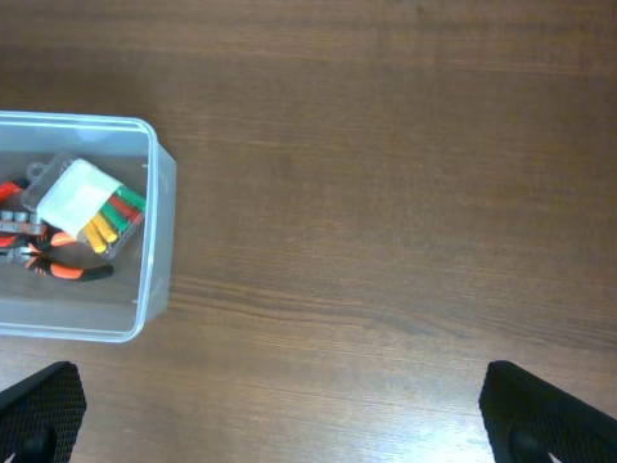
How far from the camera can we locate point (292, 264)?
43.1cm

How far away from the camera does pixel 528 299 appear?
432mm

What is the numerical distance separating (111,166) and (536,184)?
0.444 meters

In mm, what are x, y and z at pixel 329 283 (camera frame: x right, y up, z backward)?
(21, -53, -430)

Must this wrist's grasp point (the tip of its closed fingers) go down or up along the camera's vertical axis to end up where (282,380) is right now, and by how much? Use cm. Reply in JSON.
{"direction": "down", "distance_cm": 11.7}

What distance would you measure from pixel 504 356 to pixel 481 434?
0.080 metres

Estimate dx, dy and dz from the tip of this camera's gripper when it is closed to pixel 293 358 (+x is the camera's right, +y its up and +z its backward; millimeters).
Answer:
(-8, -95, -332)

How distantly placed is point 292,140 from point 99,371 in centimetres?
31.7

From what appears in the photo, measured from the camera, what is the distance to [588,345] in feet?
1.413

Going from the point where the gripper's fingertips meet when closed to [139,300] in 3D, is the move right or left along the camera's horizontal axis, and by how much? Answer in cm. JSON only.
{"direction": "left", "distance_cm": 13.2}

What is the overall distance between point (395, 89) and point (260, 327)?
0.284 m

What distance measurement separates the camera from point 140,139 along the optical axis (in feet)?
1.213

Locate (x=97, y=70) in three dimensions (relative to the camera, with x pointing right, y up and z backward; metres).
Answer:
(-0.233, 0.178, -0.440)

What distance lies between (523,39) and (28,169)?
21.40 inches

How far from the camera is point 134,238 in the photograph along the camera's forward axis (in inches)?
16.95

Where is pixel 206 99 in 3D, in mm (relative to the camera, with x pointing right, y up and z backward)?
(-110, 142, -440)

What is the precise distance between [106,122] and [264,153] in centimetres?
15.9

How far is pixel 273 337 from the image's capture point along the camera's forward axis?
0.427 metres

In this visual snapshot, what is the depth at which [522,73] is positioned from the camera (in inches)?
17.53

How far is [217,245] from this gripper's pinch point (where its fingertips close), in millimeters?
349

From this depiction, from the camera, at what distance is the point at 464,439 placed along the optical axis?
42.4 cm

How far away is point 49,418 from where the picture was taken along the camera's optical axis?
0.079 m
